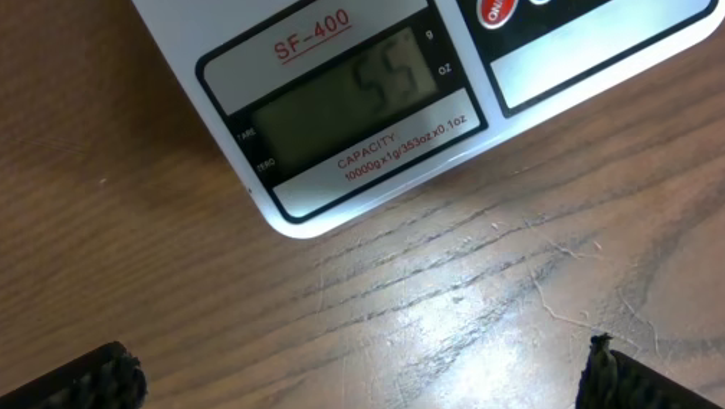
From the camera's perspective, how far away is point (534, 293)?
0.552 ft

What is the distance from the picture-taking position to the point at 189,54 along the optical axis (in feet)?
0.43

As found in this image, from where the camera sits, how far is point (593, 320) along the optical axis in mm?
170

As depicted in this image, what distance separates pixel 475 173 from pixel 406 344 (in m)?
0.07

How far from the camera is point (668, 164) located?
0.519ft

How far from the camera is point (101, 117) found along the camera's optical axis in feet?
0.52

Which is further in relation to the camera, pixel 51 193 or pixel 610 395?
pixel 51 193

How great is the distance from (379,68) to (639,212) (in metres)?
0.10

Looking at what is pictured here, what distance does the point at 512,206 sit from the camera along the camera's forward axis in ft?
0.53

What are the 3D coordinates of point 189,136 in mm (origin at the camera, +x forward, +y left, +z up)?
(158, 59, 23)

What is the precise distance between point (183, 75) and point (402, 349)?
4.69 inches

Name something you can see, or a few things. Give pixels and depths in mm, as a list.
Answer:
- display [350,101]: 136 mm

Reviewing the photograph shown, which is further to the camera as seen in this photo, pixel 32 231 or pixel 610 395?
pixel 32 231

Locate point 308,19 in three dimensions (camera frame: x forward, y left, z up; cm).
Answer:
(12.9, 1.5, 5.1)

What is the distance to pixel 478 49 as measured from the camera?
0.13m

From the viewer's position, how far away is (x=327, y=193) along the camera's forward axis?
0.14m

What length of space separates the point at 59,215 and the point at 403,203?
12.1 cm

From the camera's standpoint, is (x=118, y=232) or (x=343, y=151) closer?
(x=343, y=151)
